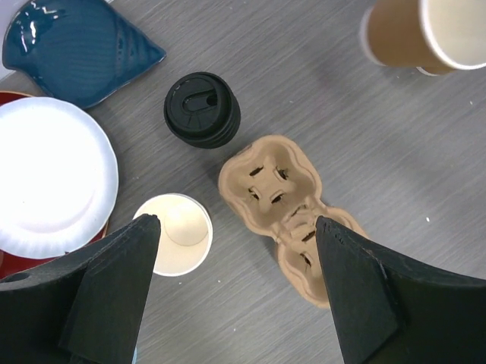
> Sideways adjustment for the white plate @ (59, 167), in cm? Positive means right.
-25.1
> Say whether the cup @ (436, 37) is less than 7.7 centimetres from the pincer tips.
no
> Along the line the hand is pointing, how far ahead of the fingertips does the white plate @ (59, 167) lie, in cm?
20.1
